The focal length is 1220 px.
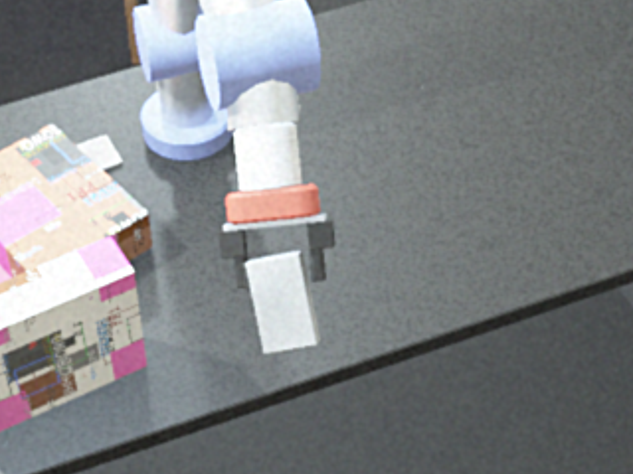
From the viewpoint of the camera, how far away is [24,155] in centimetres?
149.8

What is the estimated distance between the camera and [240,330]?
1.393m

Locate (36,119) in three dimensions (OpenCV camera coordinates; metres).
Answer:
(-0.381, -0.162, 1.635)

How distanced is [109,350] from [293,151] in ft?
1.017

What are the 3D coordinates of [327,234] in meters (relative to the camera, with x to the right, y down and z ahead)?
(0.010, -0.003, 1.188)

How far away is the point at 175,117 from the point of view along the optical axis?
5.124ft

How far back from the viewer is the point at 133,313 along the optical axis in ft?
4.201

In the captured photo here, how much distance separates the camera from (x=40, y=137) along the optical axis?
4.988 feet

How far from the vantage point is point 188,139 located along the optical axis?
1560 mm

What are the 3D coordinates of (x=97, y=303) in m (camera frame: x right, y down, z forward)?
(-0.224, 0.068, 1.238)

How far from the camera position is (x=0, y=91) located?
107.92 inches

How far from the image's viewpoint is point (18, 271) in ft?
4.582

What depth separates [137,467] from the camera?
2.072 m
